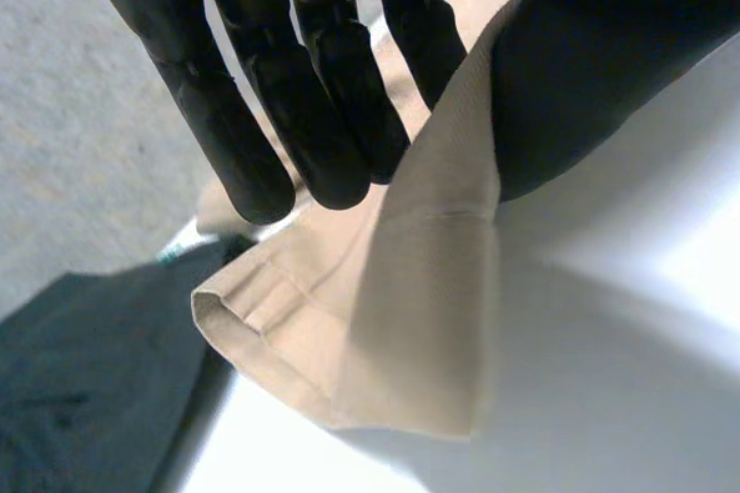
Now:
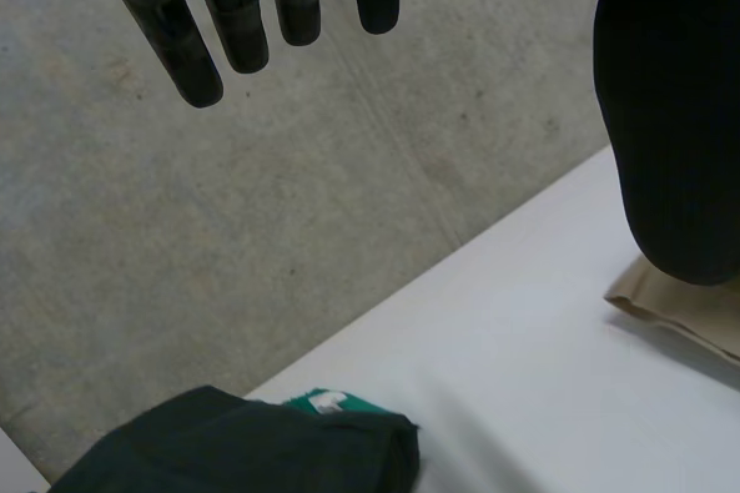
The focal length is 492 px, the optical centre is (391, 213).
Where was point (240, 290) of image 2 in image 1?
[88, 181]
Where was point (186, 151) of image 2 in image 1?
out of view
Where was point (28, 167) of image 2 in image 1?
out of view
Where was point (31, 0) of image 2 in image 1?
out of view
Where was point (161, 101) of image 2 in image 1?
out of view
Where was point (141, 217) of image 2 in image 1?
out of view
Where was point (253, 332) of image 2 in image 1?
[120, 220]
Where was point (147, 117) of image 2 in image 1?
out of view
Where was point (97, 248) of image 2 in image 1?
out of view
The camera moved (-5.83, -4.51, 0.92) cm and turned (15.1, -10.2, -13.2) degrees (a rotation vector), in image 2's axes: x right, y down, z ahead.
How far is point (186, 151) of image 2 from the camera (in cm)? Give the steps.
Same point in image 1: out of view, so can't triangulate
Depth ~ 58.4 cm
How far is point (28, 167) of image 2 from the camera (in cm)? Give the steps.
Same point in image 1: out of view, so can't triangulate
Depth ~ 54.2 cm
